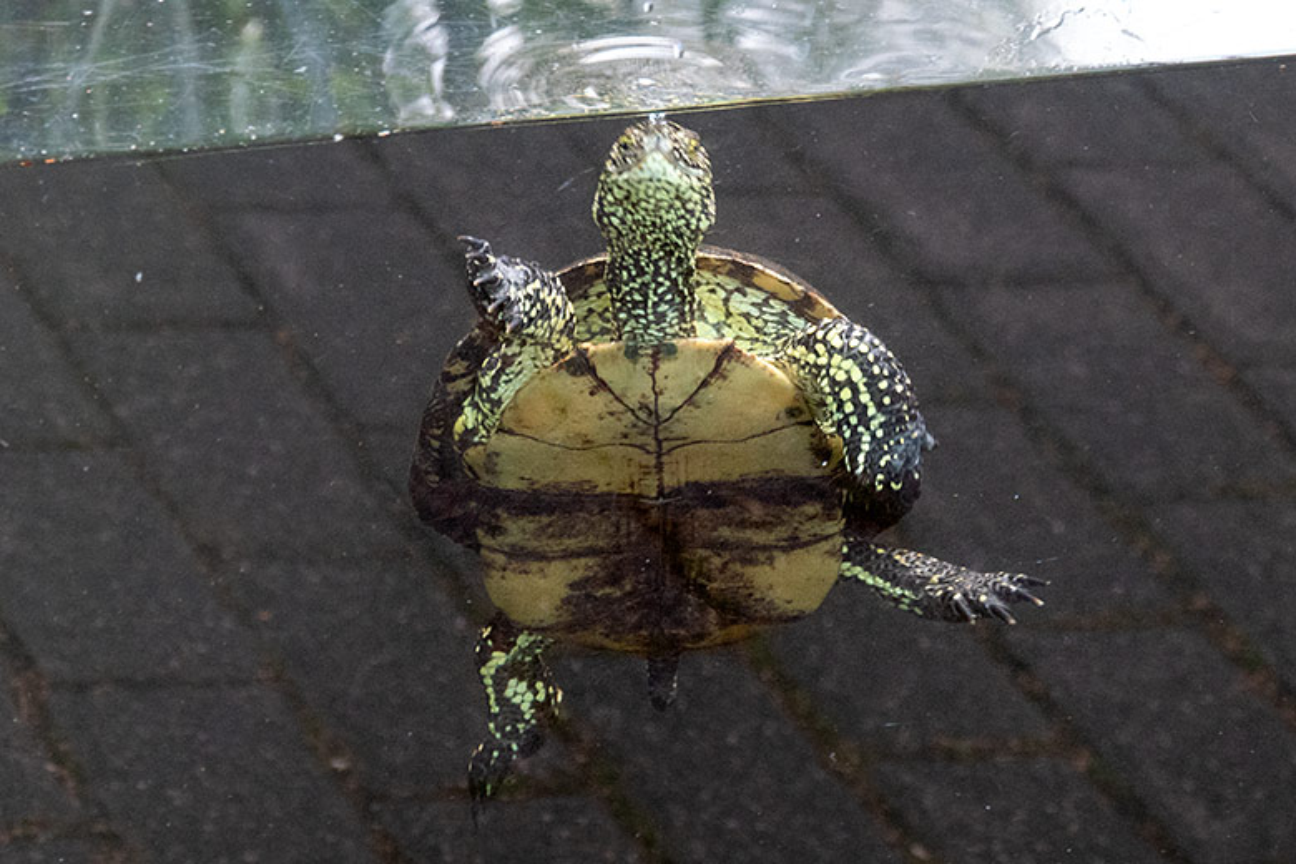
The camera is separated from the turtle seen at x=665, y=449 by 42.8 centimetres.
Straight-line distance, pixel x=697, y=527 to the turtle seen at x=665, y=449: 2.6 centimetres.
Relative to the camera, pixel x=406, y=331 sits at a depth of 48.8 centimetres.
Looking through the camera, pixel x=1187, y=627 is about 48.3 centimetres away.
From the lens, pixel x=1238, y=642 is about 48.5 centimetres away.
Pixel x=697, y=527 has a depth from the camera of 44.3 centimetres.
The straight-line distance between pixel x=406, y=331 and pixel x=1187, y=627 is 23.4 centimetres.
